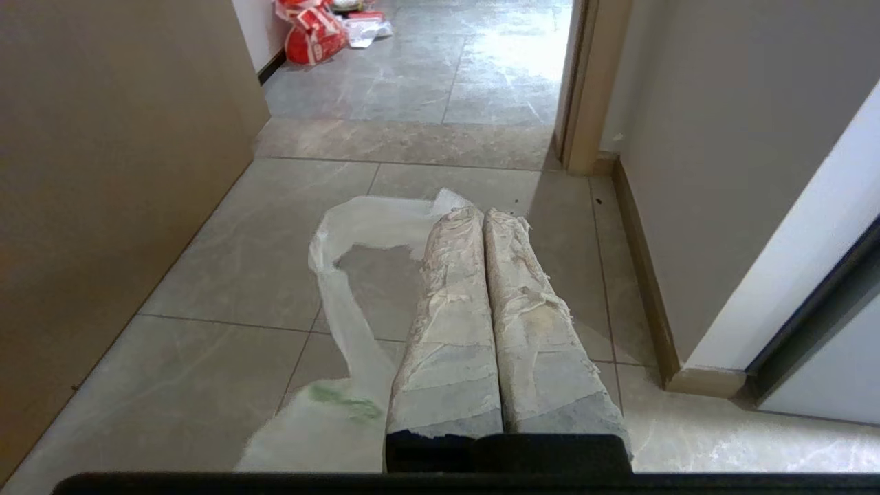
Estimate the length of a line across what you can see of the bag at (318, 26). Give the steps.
True span ≈ 22.2 cm
Edges: (288, 34), (339, 21)
Span in pixels = √((339 - 288)² + (34 - 21)²) = 53 px
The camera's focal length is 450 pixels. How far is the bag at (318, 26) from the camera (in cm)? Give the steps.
Distance from the camera = focal length × true span / span in pixels = 450 × 22.2 / 53 = 188.5 cm
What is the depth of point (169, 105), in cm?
102.0
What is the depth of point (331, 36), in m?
1.875
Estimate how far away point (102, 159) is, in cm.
85.6
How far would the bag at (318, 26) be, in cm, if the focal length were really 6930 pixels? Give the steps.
Distance from the camera = focal length × true span / span in pixels = 6930 × 22.2 / 53 = 2902.8 cm
